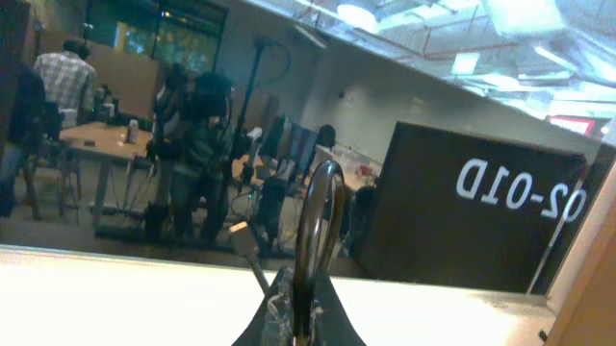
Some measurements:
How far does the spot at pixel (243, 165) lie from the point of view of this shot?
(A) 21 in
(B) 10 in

A

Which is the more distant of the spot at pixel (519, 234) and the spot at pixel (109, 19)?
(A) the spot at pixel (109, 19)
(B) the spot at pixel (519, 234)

B

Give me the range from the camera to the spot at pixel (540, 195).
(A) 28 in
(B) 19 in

A

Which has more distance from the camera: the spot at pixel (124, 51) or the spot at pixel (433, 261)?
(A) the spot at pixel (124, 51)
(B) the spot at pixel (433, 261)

B

